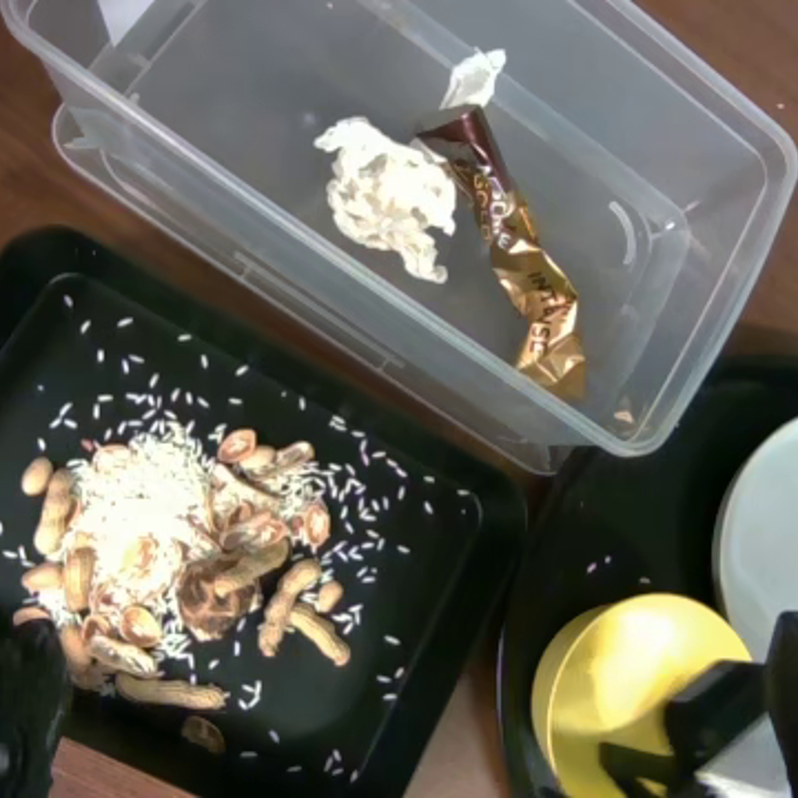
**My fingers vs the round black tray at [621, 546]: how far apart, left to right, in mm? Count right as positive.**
112

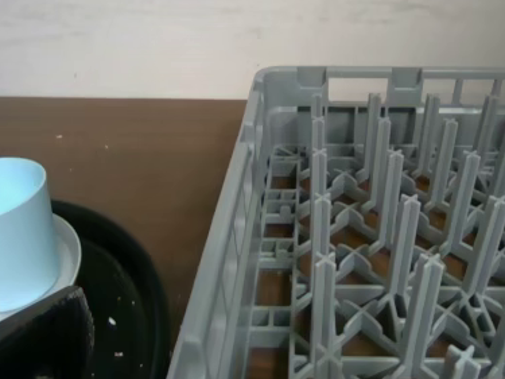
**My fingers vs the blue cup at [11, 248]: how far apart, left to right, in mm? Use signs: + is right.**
-175

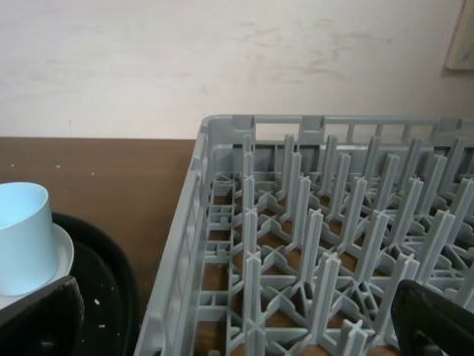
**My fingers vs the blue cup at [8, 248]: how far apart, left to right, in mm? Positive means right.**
-182

